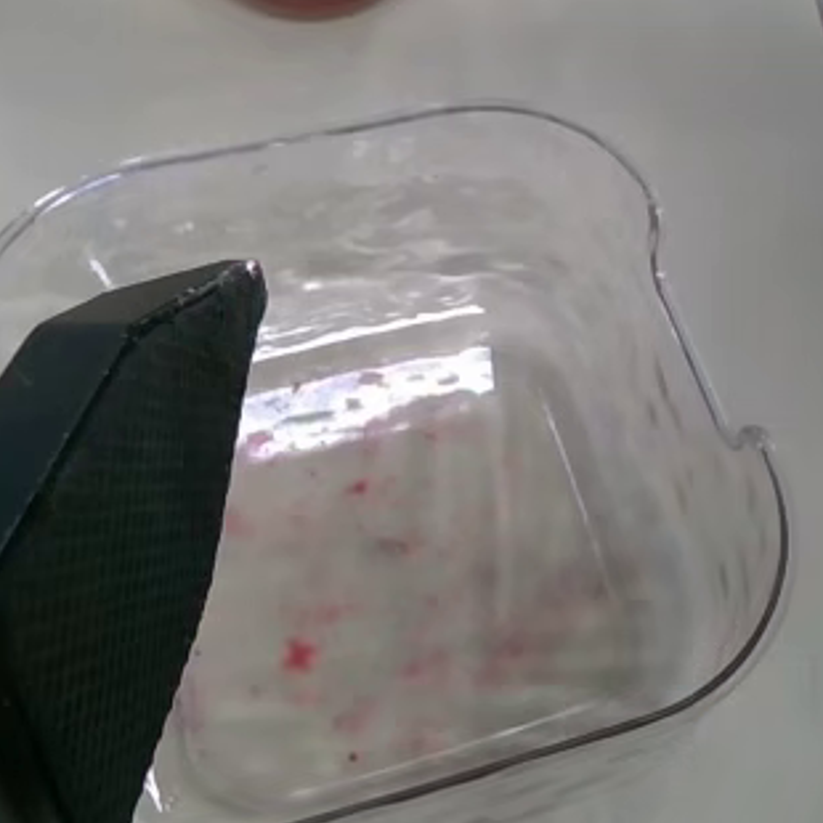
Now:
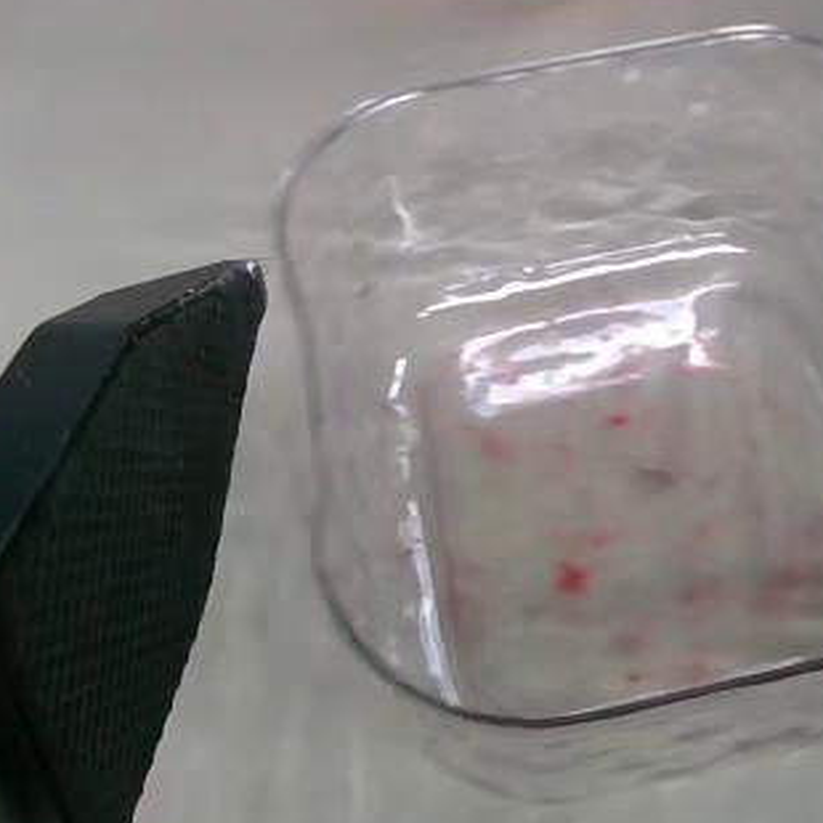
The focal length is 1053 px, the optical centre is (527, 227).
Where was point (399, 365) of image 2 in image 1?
hidden
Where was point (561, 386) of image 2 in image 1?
[305, 453]
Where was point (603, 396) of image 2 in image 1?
[347, 463]
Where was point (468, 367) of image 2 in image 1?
hidden
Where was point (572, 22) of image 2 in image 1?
[350, 67]
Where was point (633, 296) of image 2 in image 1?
[386, 356]
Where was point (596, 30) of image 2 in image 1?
[373, 76]
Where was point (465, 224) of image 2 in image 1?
hidden
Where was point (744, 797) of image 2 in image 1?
out of view
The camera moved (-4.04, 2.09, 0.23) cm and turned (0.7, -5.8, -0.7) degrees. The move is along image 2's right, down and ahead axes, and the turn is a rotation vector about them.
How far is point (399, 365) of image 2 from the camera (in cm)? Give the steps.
Match in image 1: hidden, so can't triangulate
Depth ≈ 28.4 cm
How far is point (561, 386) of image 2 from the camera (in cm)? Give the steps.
Match in image 1: (305, 453)
Lens distortion: small
Corrected for the turn = (305, 453) rotated by (-0.7, 5.8, 0.7) degrees = (411, 461)
Shift in x = 411 - 561 = -150 px
Pixels from centre = 411 - 527 = -116 px
Depth = (focal length × move right - pixels from centre × move ahead) / shift = (1053 × (-4.04) - (-116) × 0.23) / (-150) = (-4254.12 - (-26.68)) / (-150) = -4227.44 / (-150) = 28.2 cm
